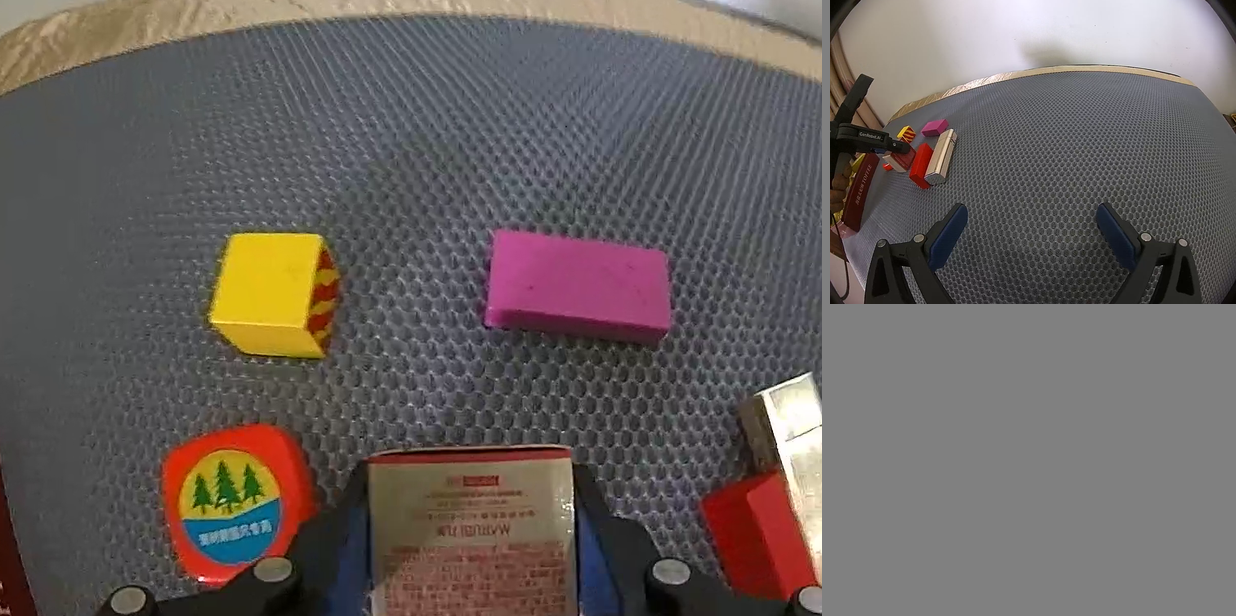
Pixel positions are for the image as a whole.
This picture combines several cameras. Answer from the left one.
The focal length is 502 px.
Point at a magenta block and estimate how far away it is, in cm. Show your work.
Pixel: (578, 288)
Edge pixels: (575, 335), (585, 239)
Size in the image = √((585 − 575)² + (335 − 239)²) = 97 px
True size ≈ 3.2 cm
Depth = focal length × true size ÷ size in the image = 502 × 3.2 ÷ 97 = 16.6 cm
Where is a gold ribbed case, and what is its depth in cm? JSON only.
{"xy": [804, 481], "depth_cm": 13.0}
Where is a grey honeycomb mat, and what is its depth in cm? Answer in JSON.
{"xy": [560, 119], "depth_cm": 19.6}
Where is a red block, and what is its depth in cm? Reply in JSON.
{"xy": [757, 539], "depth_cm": 12.4}
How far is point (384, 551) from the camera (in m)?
0.098
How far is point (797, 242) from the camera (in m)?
0.182
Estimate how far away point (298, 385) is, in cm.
15.5
